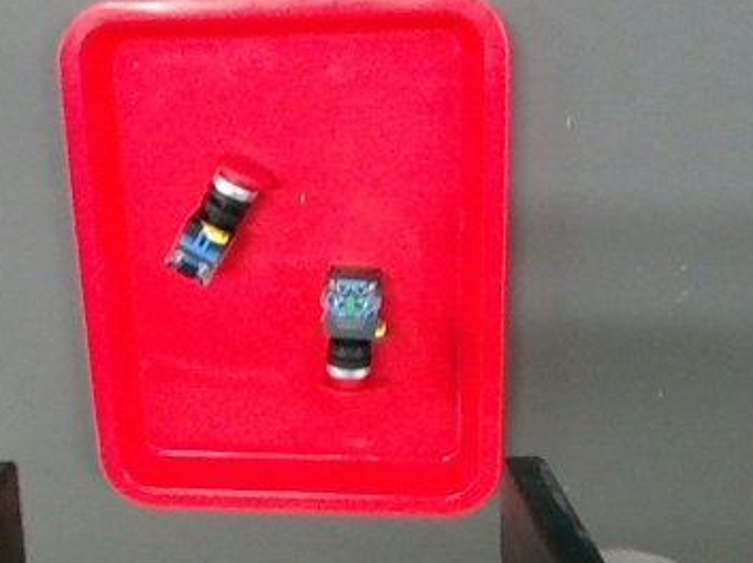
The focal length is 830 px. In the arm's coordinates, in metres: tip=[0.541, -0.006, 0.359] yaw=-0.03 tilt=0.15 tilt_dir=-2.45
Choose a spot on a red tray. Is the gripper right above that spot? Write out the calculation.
Red tray: pixel (359, 105)
Spot straight below the gripper: (364, 191)
Offset right in the image: about -0.003 m
Offset up in the image: about 0.054 m
Image right, in the arm's axes = (cos(yaw), sin(yaw)) = (cos(-0.03), sin(-0.03)) = (1.000, -0.030)
Image up, in the arm's axes = (-sin(yaw), cos(yaw)) = (0.030, 1.000)
Move = offset right * image right + offset up * image up = -0.003 * (1.000, -0.030) + 0.054 * (0.030, 1.000) = (-0.001, 0.054) m
New position = tip + move = (0.541, -0.006) + (-0.001, 0.054) = (0.540, 0.048) m
Length of the move = sqrt((-0.001)^2 + 0.054^2) = 0.054 m
Lined up (within 0.02 m)? 0.054 >= 0.02, so no
